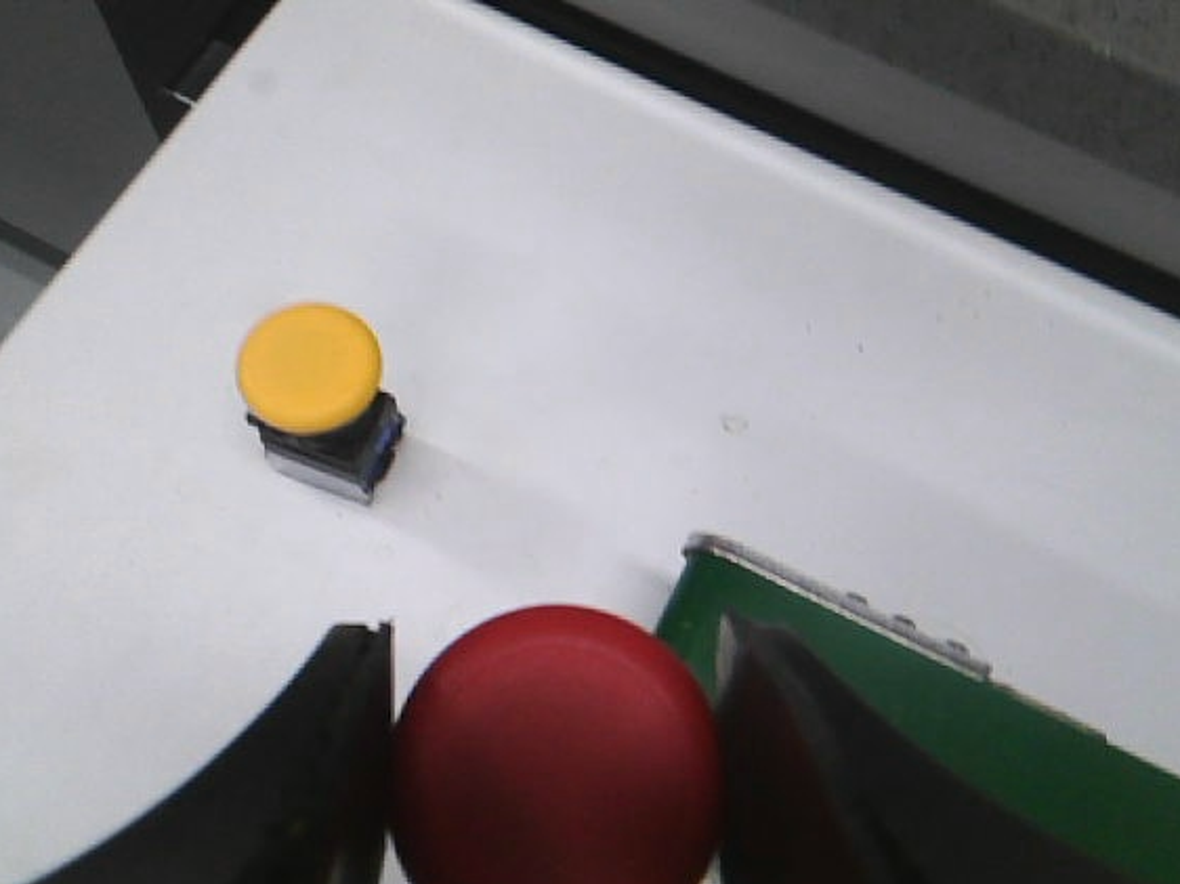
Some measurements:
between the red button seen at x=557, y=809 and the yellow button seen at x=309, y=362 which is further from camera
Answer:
Ranking the red button seen at x=557, y=809 and the yellow button seen at x=309, y=362 by depth, the farther comes out as the yellow button.
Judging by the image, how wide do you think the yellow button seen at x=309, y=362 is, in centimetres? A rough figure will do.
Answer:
Side to side, the width of the yellow button seen at x=309, y=362 is about 4 centimetres.
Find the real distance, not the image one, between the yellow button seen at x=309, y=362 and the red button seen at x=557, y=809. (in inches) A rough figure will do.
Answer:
The Euclidean distance from the yellow button seen at x=309, y=362 to the red button seen at x=557, y=809 measures 7 inches.
